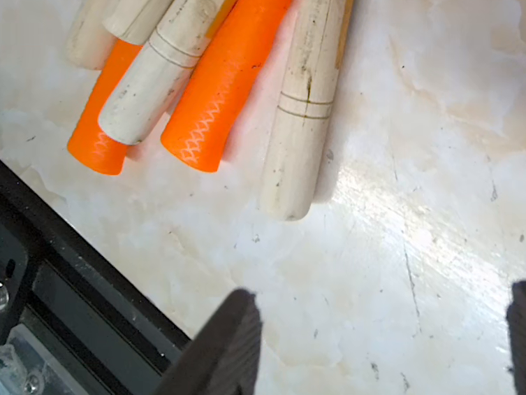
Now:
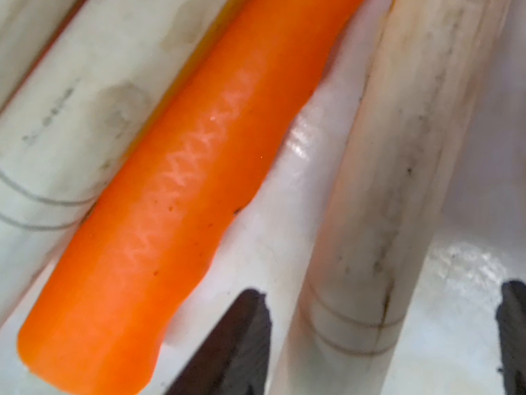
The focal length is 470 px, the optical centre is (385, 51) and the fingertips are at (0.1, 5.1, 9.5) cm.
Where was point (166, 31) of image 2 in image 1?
out of view
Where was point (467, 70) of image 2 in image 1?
out of view
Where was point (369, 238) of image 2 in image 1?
[299, 55]
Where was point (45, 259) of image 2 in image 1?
[176, 82]
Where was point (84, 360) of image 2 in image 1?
[192, 145]
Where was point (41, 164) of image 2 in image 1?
[174, 31]
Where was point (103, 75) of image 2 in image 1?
out of view
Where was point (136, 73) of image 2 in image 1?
out of view
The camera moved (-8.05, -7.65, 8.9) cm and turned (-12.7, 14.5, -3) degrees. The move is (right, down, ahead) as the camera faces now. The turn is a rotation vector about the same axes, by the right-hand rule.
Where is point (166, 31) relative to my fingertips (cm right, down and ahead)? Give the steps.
Match in image 1: out of view, so can't triangulate
Depth ≈ 8.7 cm
Right of the camera = (x - centre x) * depth / focal length = (166 - 385) * 8.7 / 470 = -4.1 cm
Down from the camera = (y - centre y) * depth / focal length = (31 - 51) * 8.7 / 470 = -0.4 cm
From the fingertips = (right, down, depth) - fingertips = (-4.1, -0.4, 8.7) - (0.1, 5.1, 9.5) = (-4.2, -5.5, -0.8) cm
Would closing now pinch that exact spot? no
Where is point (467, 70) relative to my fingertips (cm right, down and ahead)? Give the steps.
Match in image 1: out of view, so can't triangulate
Depth ≈ 8.8 cm
Right of the camera = (x - centre x) * depth / focal length = (467 - 385) * 8.8 / 470 = 1.5 cm
Down from the camera = (y - centre y) * depth / focal length = (70 - 51) * 8.8 / 470 = 0.4 cm
From the fingertips = (right, down, depth) - fingertips = (1.5, 0.4, 8.8) - (0.1, 5.1, 9.5) = (1.4, -4.7, -0.7) cm
Would closing now pinch that exact spot? no
